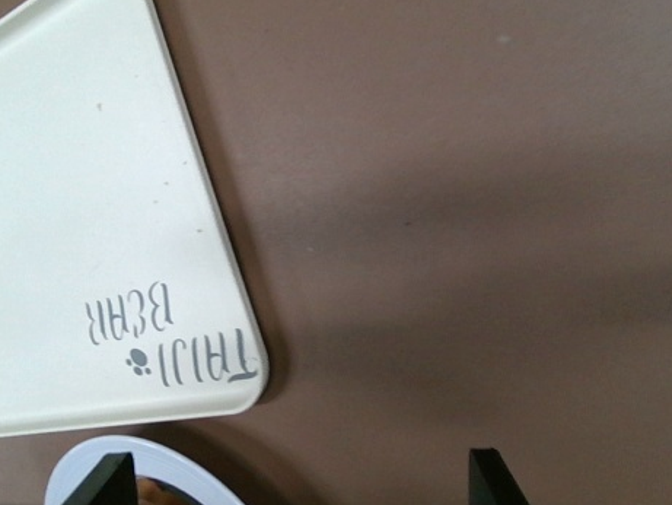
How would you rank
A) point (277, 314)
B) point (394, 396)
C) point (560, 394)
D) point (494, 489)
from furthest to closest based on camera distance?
point (277, 314), point (394, 396), point (560, 394), point (494, 489)

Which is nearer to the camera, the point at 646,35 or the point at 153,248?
the point at 646,35

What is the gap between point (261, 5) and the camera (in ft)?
0.91

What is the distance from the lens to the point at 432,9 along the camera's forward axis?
0.24 meters

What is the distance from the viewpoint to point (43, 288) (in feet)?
1.30

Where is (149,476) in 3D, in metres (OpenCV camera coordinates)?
(-0.117, 0.140, 0.351)

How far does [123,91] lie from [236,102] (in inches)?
3.01

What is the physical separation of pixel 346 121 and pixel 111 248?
181 millimetres

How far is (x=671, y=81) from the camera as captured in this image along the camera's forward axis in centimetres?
21.1

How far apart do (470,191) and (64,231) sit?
0.27m

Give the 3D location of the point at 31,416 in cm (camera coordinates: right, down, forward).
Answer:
(-23.7, 12.8, 43.8)

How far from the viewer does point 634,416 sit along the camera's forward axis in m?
0.24

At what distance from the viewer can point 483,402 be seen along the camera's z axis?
27.4cm

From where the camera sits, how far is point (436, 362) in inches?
11.02

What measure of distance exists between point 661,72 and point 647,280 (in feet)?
0.27

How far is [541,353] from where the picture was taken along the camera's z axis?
0.26 m

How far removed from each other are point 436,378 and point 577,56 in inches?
6.30

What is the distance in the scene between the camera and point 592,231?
235 millimetres

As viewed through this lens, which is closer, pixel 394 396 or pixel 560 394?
pixel 560 394

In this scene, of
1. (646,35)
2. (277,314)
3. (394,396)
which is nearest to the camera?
(646,35)

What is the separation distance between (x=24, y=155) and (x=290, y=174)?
7.94 inches

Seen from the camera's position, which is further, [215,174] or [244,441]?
[244,441]

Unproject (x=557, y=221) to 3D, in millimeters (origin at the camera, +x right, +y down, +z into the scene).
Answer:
(95, -13, 240)
